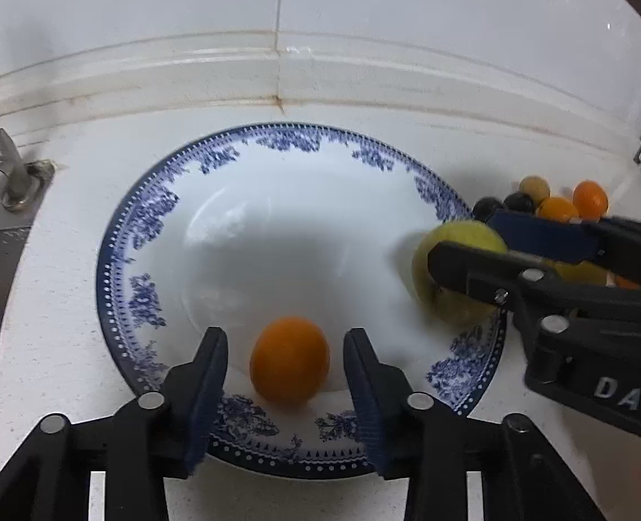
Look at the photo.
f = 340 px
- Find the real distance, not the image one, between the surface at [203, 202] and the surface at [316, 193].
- 6.8 centimetres or so.
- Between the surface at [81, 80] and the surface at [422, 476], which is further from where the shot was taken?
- The surface at [81, 80] is further away.
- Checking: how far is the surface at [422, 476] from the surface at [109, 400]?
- Just about 13.0 centimetres.
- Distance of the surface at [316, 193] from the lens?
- About 20.8 centimetres from the camera.
